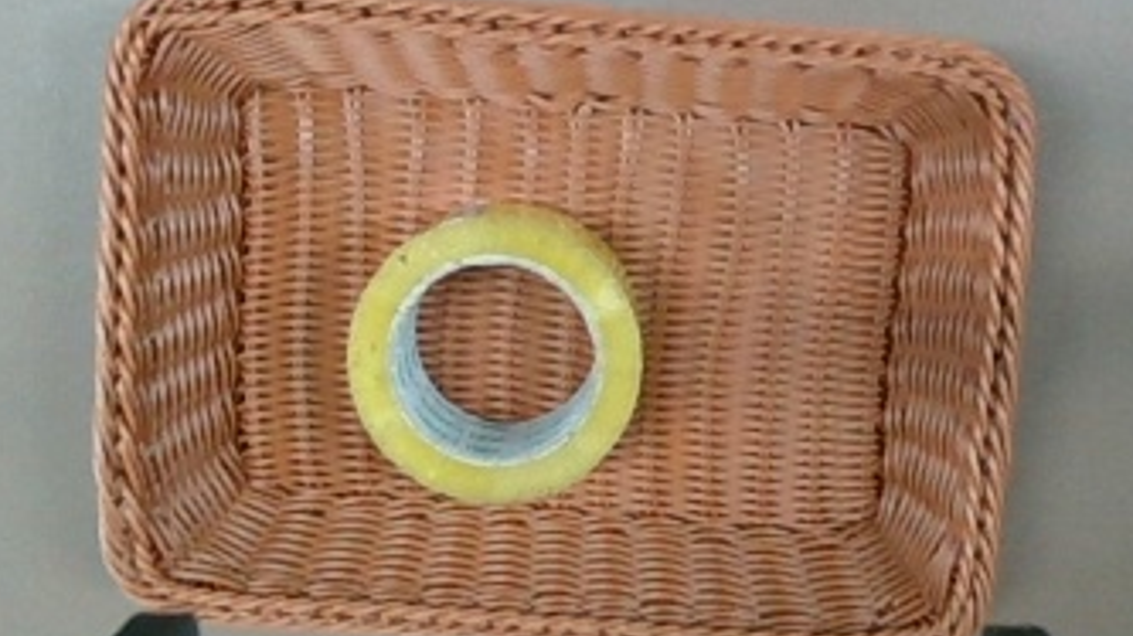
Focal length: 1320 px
Question: Which of the tape or the brown basket @ (808, 198) would a compact lightbox less easily hold for photographing?
Answer: the brown basket

Question: Comparing the tape with the brown basket @ (808, 198), is it an error to call the tape the smaller one?
Answer: no

